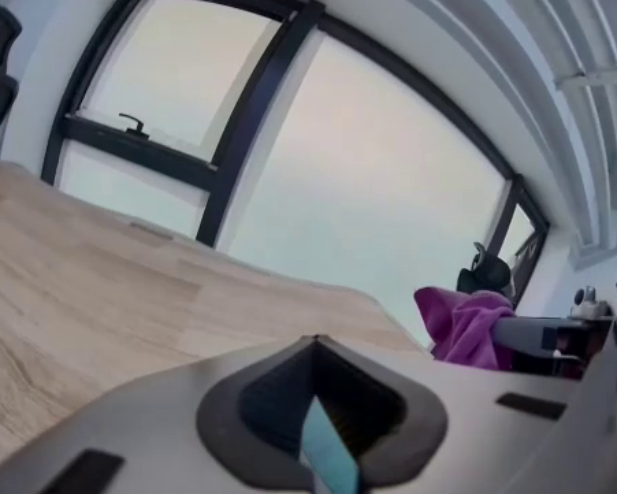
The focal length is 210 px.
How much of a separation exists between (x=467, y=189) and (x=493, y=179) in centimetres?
29.1

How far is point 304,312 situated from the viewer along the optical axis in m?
0.40

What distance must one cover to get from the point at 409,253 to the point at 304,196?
650 mm

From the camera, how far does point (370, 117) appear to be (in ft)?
2.69

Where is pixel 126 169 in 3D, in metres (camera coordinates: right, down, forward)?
(-0.741, -0.310, 0.648)

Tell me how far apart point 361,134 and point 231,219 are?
686 millimetres

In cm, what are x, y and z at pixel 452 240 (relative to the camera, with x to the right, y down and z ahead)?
(86.4, -3.5, 109.8)

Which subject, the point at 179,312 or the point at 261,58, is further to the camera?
the point at 261,58

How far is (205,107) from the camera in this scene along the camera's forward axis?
68.0 centimetres

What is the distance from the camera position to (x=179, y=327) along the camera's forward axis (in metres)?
0.23

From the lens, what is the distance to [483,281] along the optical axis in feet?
2.44

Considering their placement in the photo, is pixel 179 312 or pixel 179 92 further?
pixel 179 92

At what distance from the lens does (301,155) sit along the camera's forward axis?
82.3cm

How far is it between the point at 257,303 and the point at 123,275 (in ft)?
0.73

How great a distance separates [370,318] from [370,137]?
2.549 ft

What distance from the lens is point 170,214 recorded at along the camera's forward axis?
742 millimetres

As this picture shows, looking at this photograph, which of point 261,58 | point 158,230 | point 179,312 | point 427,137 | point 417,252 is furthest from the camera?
point 417,252

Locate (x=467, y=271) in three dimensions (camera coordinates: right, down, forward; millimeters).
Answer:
(641, 105, 716)

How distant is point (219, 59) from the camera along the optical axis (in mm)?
619

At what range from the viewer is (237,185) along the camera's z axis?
759mm

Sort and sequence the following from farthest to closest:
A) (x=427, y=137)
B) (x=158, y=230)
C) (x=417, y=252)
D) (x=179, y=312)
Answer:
(x=417, y=252)
(x=427, y=137)
(x=158, y=230)
(x=179, y=312)

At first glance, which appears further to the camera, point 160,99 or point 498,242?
point 498,242

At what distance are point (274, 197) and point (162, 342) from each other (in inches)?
28.88
